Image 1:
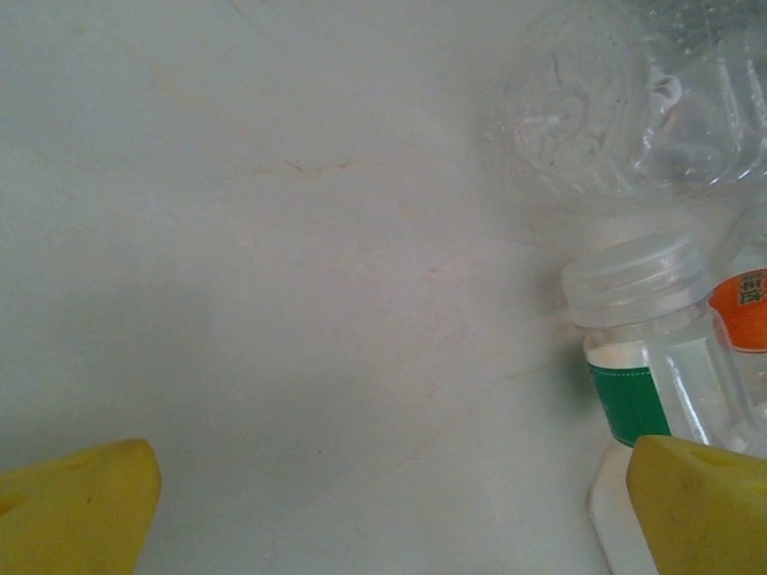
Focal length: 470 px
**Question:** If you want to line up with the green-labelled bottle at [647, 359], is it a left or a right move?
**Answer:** right

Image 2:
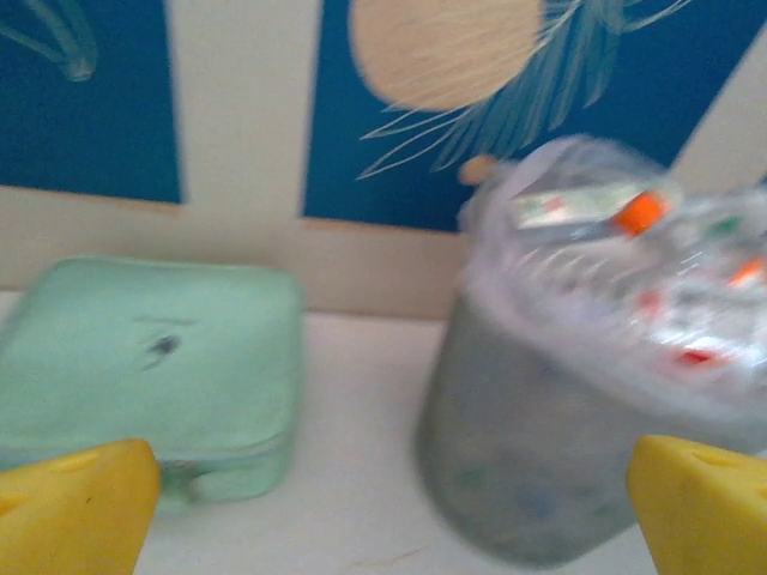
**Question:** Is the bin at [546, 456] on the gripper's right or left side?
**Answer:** right

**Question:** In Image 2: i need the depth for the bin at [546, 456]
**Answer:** approximately 301 mm

